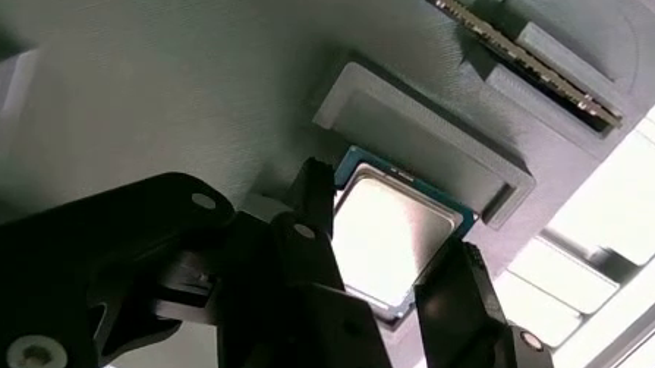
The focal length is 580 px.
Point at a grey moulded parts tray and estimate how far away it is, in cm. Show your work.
Pixel: (371, 110)
Edge pixels: (332, 88), (522, 200)
Apparent size = √((522 − 332)² + (200 − 88)²) = 221 px
True size ≈ 5.7 cm
Distance = focal length × true size ÷ apparent size = 580 × 5.7 ÷ 221 = 15.0 cm
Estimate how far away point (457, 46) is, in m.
0.141
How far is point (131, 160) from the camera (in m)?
0.160
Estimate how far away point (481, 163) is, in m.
0.146
